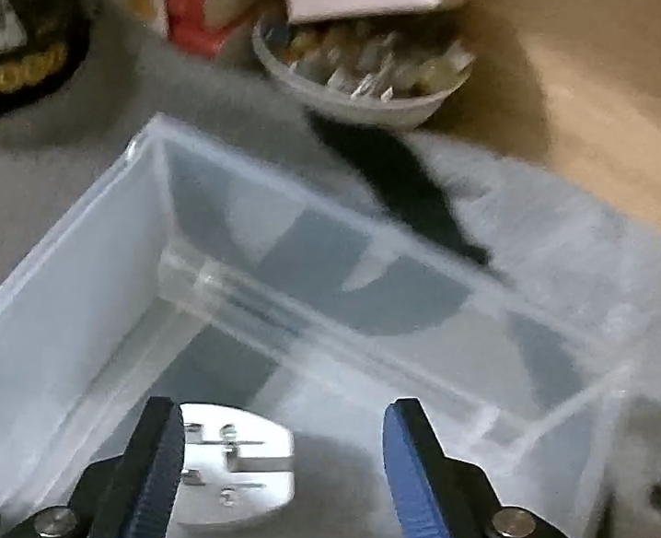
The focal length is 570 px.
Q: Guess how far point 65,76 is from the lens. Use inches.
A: 9.1 inches
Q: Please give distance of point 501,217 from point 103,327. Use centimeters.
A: 18.2 centimeters
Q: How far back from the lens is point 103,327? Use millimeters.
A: 183 millimeters
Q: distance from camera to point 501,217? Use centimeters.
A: 26.1 centimeters
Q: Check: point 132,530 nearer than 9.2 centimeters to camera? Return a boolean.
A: true
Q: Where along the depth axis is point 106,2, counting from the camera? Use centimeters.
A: 24.7 centimeters
